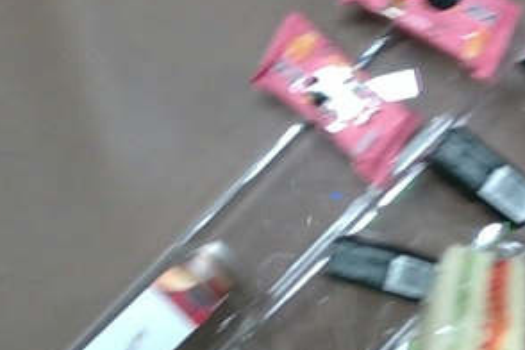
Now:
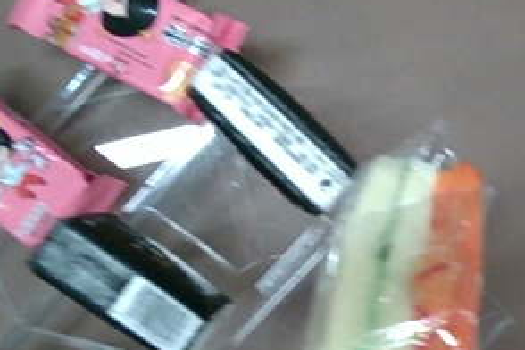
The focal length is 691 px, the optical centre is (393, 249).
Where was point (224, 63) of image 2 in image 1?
out of view
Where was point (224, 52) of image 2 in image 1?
out of view
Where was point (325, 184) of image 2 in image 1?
out of view
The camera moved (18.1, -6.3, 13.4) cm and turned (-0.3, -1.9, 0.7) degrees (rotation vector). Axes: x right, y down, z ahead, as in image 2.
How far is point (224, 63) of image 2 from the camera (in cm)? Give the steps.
Same point in image 1: out of view, so can't triangulate
Estimated depth ≈ 26.8 cm
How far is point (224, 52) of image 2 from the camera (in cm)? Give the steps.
Same point in image 1: out of view, so can't triangulate
Estimated depth ≈ 26.8 cm
